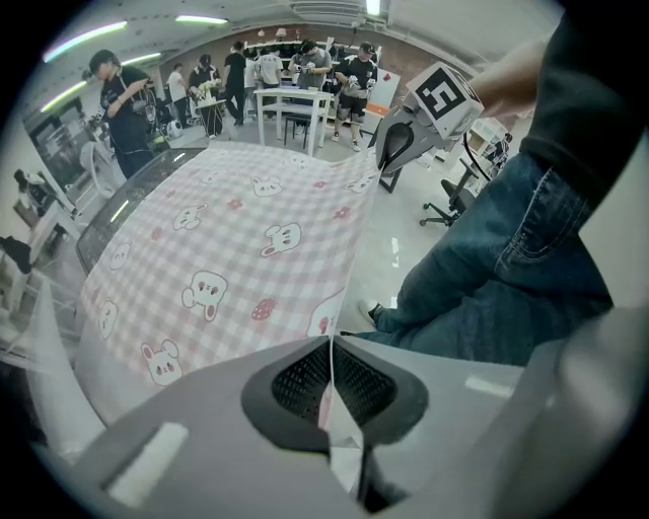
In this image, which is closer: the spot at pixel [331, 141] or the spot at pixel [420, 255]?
the spot at pixel [420, 255]
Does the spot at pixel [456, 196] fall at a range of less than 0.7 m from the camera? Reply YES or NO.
NO
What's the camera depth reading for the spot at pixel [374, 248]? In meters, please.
about 1.26 m
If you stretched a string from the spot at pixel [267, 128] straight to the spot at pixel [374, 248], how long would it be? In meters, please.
about 2.92 m
